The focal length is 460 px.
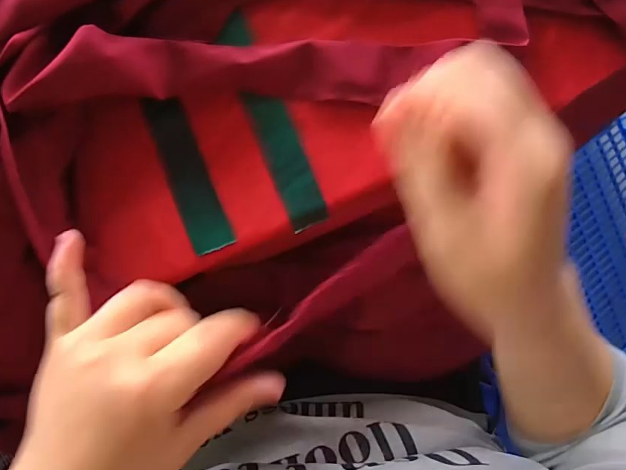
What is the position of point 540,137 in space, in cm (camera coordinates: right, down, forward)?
(7.9, -3.4, 14.2)

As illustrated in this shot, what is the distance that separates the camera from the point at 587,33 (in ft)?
1.020

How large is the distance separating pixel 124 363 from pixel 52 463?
58 millimetres

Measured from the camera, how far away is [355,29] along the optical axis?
0.875 ft

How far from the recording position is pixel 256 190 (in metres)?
0.245

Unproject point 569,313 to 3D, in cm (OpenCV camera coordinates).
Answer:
(12.4, 3.7, 19.4)

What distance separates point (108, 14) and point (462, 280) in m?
0.219

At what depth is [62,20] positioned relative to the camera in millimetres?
196

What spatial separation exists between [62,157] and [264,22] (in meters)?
0.142

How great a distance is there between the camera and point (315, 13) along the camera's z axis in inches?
10.29

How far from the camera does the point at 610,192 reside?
3.776ft

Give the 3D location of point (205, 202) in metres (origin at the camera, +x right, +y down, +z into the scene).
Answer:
(-0.057, -0.018, 0.239)

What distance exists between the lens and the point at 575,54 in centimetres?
30.5

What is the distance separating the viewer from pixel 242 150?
245mm

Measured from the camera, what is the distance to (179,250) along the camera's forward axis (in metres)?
0.235
